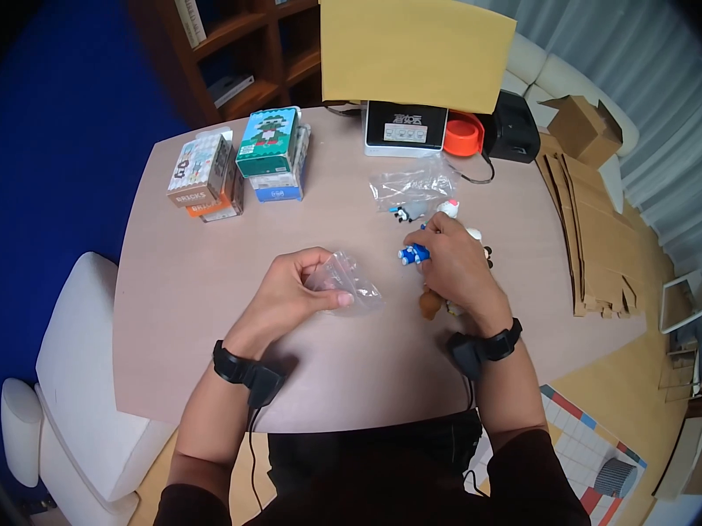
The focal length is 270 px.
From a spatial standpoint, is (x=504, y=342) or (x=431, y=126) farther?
(x=431, y=126)

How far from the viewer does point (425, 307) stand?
38.4 centimetres

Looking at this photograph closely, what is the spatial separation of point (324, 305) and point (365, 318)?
97mm

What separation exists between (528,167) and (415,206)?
343 millimetres

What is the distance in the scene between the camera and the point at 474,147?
461 mm

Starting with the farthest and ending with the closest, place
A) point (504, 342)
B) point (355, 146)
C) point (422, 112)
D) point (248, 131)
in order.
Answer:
1. point (355, 146)
2. point (422, 112)
3. point (248, 131)
4. point (504, 342)

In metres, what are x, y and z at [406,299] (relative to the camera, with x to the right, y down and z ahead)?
(0.084, 0.055, 0.404)

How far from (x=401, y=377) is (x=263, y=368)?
0.20m

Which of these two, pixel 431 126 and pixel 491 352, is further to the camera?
pixel 431 126

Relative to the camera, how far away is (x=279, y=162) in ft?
1.18

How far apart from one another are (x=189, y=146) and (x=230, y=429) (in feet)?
1.43

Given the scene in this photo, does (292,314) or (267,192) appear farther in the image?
(267,192)

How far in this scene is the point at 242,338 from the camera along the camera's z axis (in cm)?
28.6

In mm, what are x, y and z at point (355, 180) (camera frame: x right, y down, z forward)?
(7, -149, 472)

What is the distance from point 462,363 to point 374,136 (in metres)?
0.41

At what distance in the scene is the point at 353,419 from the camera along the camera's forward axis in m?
0.34

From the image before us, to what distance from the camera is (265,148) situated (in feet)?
1.16

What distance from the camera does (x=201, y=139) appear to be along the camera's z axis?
0.36 m

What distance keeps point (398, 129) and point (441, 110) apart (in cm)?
9.0

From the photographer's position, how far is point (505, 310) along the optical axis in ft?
0.97

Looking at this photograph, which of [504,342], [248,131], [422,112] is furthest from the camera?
[422,112]

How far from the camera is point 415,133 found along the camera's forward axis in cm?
45.4

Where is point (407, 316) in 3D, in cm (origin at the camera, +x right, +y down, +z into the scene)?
(8.5, 8.1, 39.6)
